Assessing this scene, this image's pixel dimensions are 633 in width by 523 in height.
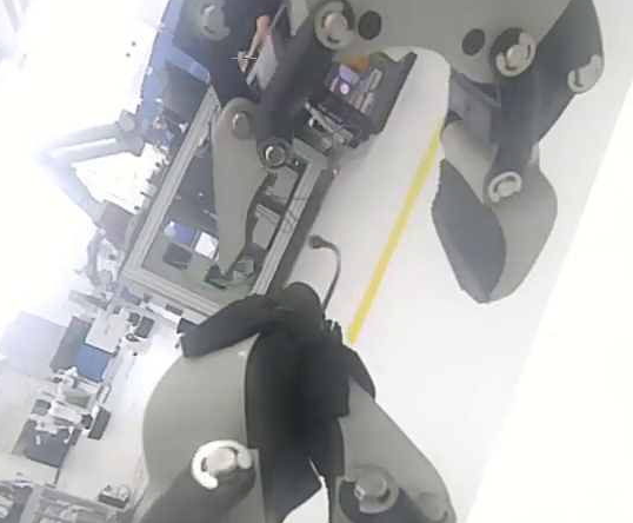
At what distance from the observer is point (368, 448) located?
0.096 meters

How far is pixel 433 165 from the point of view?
7.330ft

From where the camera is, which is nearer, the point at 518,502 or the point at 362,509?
the point at 362,509

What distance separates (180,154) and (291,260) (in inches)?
35.22

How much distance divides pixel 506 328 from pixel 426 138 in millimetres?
1239

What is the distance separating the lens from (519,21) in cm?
13.4

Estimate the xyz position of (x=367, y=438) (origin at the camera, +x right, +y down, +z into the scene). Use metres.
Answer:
(0.010, 0.036, 0.099)

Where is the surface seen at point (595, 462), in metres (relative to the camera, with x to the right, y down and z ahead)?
(0.158, 0.116, 0.286)

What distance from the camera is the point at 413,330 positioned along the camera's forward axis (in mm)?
1784

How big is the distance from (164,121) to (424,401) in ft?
8.626

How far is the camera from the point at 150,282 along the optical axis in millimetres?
3012

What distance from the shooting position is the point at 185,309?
321.5cm

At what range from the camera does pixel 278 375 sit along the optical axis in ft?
0.392

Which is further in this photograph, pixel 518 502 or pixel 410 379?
pixel 410 379

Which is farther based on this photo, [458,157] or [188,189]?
[188,189]

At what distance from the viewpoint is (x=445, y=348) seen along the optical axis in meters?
1.587

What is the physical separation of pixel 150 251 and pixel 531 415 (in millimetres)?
2954

